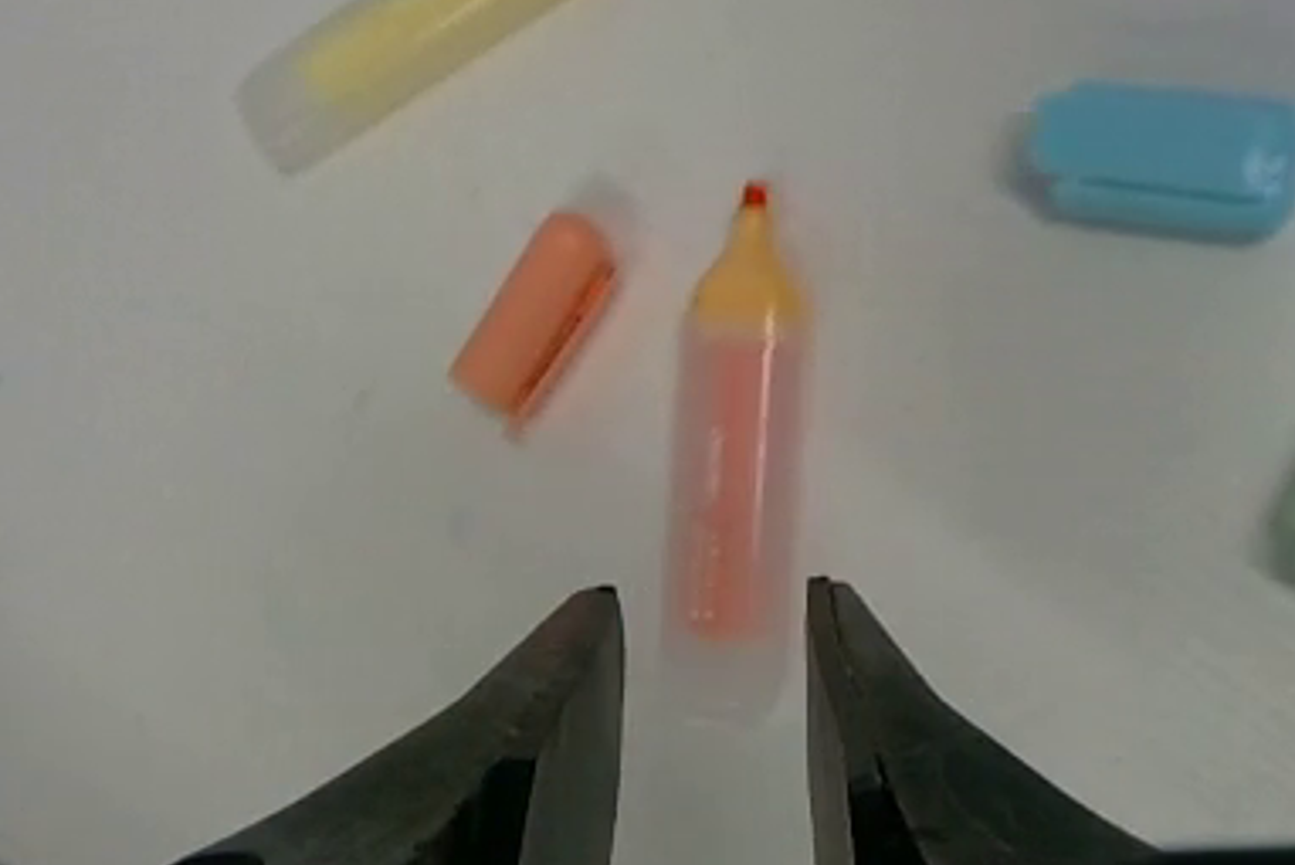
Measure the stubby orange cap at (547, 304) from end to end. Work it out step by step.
Physical size ≈ 4.1 cm
Endpoints: (483, 407), (595, 229)
Size in pixels = √((595 - 483)² + (407 - 229)²) = 210 px
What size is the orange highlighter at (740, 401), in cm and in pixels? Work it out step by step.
Physical size ≈ 10.2 cm
Endpoints: (719, 713), (755, 185)
Size in pixels = √((755 - 719)² + (713 - 185)²) = 529 px
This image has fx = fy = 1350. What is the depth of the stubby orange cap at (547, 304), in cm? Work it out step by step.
Depth = focal length × physical size / size in pixels = 1350 × 4.1 / 210 = 26.4 cm
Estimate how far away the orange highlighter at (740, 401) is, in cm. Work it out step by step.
Depth = focal length × physical size / size in pixels = 1350 × 10.2 / 529 = 26.0 cm
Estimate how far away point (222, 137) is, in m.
0.303
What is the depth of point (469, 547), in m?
0.279
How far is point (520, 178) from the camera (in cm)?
27.9
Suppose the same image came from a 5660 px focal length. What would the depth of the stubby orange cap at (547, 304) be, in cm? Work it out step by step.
Depth = focal length × physical size / size in pixels = 5660 × 4.1 / 210 = 110.5 cm
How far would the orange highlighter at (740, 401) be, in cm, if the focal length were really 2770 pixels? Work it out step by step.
Depth = focal length × physical size / size in pixels = 2770 × 10.2 / 529 = 53.4 cm
